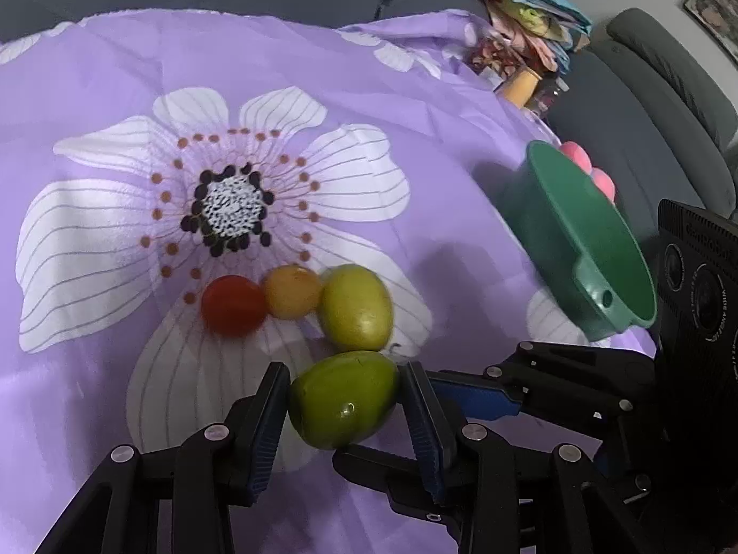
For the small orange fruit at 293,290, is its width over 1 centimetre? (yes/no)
Yes
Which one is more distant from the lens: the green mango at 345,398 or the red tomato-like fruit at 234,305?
red tomato-like fruit
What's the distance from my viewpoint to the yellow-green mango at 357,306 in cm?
14.3
